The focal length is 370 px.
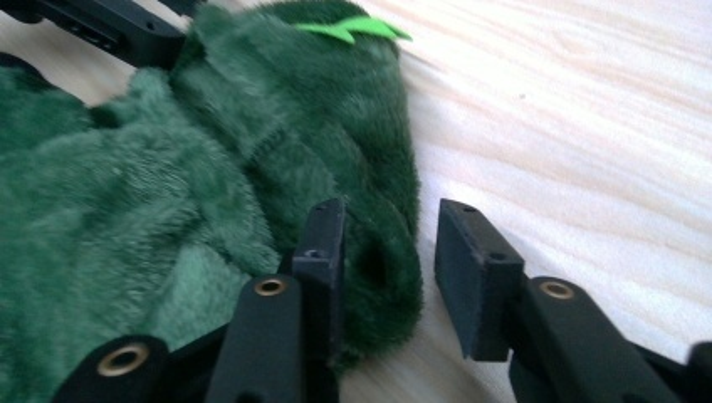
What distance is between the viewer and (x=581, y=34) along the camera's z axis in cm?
15.0

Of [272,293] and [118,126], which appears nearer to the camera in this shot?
[272,293]

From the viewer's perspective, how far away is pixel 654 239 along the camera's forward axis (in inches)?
4.38

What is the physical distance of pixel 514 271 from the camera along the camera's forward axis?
68 mm

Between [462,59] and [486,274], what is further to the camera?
[462,59]

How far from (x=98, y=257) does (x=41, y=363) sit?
28 millimetres

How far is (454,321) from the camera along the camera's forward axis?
0.09m

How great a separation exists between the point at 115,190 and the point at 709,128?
0.19m

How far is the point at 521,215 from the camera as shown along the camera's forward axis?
0.12 metres

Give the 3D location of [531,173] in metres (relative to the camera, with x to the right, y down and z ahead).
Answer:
(0.061, -0.010, 0.126)

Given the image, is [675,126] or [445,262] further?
[675,126]

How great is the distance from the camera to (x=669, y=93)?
5.21 inches

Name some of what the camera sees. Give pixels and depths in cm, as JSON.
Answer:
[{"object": "bright green tag", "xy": [353, 29], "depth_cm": 10.8}]

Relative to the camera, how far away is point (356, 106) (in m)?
0.11

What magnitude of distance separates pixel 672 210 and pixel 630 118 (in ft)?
0.12

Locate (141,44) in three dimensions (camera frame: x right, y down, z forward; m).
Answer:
(-0.078, -0.057, 0.132)

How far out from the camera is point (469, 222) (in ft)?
0.27

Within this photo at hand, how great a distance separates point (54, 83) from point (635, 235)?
0.858ft
